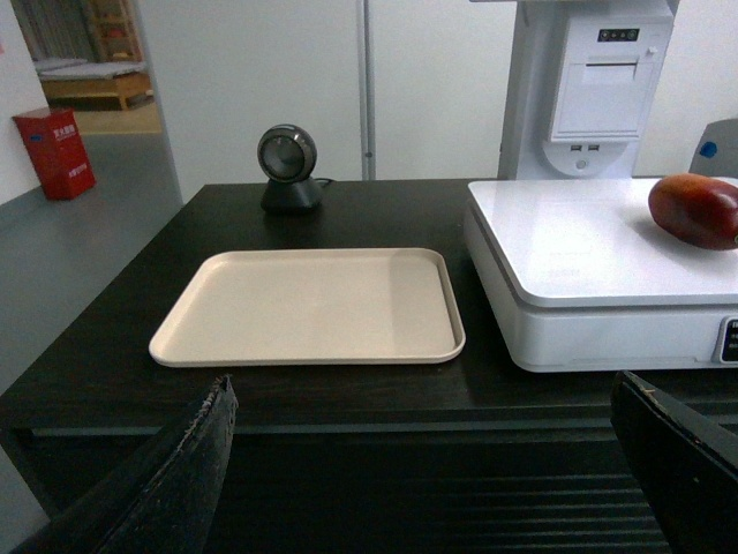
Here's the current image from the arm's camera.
Operator: Check: the mango lies to the left of the end effector? (yes/no)
Robot: no
Operator: Along the gripper's pointing direction, how far is the fingertip plane from the mango? I need it in centimeters.
Robot: around 30.4 centimeters
